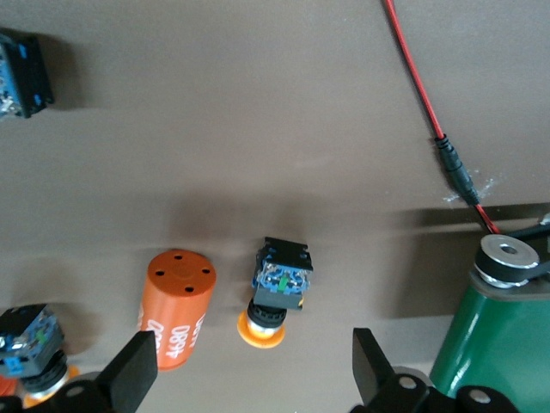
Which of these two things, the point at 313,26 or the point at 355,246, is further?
the point at 355,246

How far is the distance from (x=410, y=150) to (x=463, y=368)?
6.03 inches

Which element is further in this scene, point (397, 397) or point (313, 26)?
point (313, 26)

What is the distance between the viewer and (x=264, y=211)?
0.739 feet

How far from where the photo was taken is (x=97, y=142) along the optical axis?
7.50 inches

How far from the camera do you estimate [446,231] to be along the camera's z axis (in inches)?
9.64

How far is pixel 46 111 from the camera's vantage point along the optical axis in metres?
0.18

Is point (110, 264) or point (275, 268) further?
point (110, 264)

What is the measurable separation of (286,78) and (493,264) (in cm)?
15.1

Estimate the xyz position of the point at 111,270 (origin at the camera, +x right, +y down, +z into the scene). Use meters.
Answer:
(-0.122, 0.044, 0.243)

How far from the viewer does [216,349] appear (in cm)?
30.2

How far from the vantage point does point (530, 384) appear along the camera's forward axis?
23.3cm

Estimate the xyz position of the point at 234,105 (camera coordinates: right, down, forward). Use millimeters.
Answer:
(-24, -58, 185)

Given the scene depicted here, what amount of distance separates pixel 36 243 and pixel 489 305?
0.29 meters

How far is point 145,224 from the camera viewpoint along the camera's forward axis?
0.734ft

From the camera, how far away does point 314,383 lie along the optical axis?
344 millimetres
